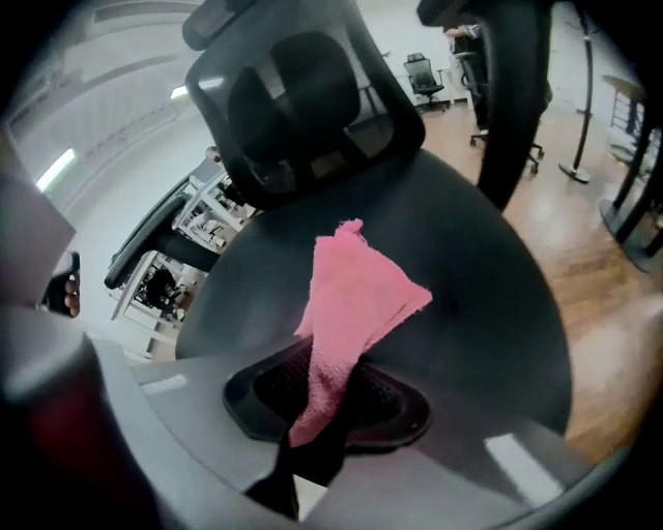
**Question:** closer one? the pink cloth at (x=356, y=296) / pixel (x=197, y=223)
**Answer:** The pink cloth at (x=356, y=296)

**Question:** Which is closer: pixel (x=419, y=341), pixel (x=246, y=280)?
**Answer:** Pixel (x=419, y=341)

**Question:** Estimate the extra distance from the camera to pixel (x=221, y=173) compared with pixel (x=457, y=291).
**Answer:** 129.1 cm

